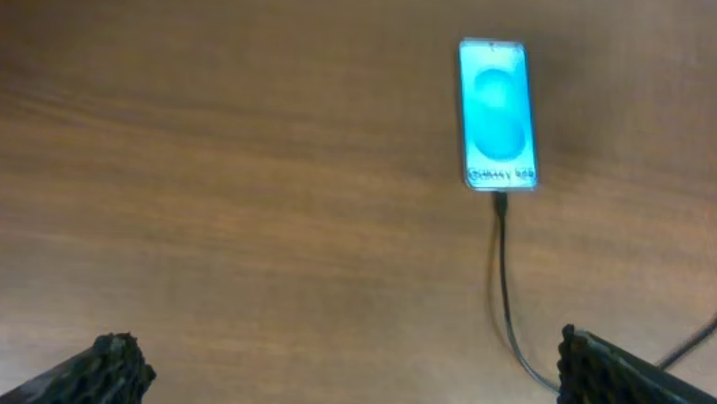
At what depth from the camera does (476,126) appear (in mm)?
423

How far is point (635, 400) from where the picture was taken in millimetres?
73

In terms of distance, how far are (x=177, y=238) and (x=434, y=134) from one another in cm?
25.0

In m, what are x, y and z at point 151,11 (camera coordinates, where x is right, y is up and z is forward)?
(-0.194, 0.179, 0.411)

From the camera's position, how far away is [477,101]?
428 mm

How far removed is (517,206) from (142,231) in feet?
1.112

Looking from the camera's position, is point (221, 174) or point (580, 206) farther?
point (580, 206)

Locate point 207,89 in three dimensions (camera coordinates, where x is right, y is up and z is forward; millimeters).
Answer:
(-138, 103, 405)

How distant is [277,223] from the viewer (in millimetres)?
391

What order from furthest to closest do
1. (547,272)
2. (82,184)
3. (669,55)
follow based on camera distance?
(669,55), (547,272), (82,184)

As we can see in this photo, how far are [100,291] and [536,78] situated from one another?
45.0cm

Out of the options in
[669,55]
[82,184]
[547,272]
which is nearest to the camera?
[82,184]

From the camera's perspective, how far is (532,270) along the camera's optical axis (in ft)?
1.350

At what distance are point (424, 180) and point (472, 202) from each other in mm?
50

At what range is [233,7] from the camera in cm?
42.2

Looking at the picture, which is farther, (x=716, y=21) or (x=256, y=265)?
(x=716, y=21)

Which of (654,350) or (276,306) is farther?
(654,350)

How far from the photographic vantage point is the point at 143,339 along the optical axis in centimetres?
36.2

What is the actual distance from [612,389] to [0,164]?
0.461 meters

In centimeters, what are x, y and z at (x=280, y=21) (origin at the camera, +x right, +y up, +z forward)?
(-7.6, 17.4, 42.5)

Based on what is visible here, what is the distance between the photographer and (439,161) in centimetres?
41.9

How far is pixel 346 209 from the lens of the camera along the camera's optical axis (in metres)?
0.400

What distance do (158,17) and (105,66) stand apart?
0.220 ft
